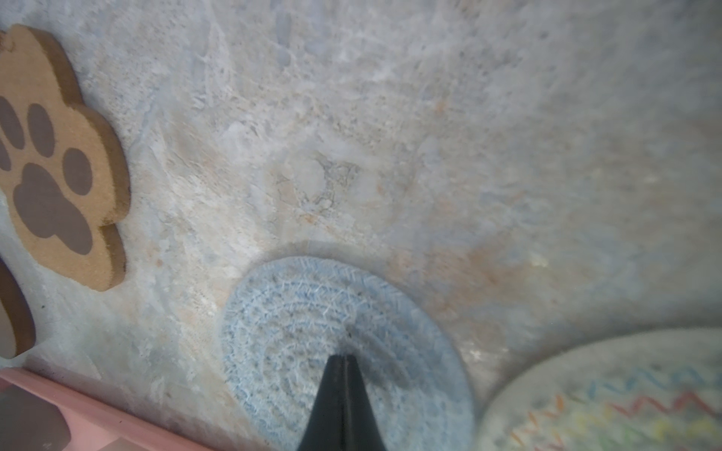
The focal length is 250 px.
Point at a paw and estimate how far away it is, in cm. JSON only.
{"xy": [64, 171], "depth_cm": 12.4}
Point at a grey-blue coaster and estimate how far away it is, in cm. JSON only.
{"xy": [307, 309], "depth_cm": 9.8}
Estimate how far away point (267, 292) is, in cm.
10.4
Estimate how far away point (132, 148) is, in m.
0.113
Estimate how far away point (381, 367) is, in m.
0.091
